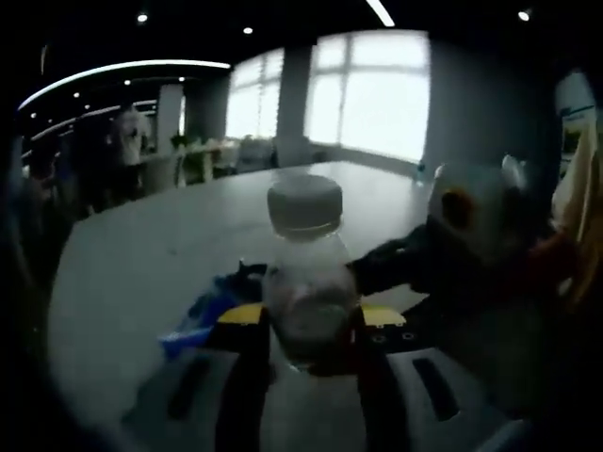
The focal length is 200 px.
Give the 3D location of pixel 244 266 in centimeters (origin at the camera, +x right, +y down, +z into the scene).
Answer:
(-12.4, 8.6, 36.1)

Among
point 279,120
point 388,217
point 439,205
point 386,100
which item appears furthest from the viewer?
point 279,120

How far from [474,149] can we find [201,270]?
7.958 ft

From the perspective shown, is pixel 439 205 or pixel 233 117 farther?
pixel 233 117

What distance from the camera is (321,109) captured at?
2.561m

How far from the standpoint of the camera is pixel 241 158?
103.88 inches

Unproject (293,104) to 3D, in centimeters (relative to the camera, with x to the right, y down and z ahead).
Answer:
(-25.6, -187.3, 281.2)

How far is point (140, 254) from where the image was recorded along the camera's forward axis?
0.377m

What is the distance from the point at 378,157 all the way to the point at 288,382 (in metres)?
2.470

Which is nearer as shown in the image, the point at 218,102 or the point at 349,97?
the point at 349,97

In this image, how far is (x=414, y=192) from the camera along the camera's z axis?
120.4cm

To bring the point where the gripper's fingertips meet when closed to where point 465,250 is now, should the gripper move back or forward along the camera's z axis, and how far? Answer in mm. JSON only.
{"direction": "back", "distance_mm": 28}

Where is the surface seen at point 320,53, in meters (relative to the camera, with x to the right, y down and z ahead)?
(0.171, -2.546, 2.219)

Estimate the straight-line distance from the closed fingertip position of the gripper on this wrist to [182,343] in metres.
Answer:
0.170

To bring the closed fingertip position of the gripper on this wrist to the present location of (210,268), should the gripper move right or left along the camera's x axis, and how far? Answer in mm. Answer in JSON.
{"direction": "left", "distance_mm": 212}

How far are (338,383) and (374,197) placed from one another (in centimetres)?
90.7

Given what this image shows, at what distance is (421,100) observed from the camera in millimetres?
1708

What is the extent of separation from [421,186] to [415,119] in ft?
3.400

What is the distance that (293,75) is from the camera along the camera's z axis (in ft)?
8.618

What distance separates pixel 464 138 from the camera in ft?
4.949

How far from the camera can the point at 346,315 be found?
0.097m

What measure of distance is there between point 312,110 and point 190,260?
9.430 ft

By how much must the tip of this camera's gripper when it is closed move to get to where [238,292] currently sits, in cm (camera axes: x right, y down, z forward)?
(-12.3, 7.5, 20.0)

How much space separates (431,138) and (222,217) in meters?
2.193

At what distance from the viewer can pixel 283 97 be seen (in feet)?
9.451

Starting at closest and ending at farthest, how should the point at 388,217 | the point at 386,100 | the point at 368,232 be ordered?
the point at 368,232
the point at 388,217
the point at 386,100

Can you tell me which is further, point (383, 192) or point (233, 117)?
point (233, 117)
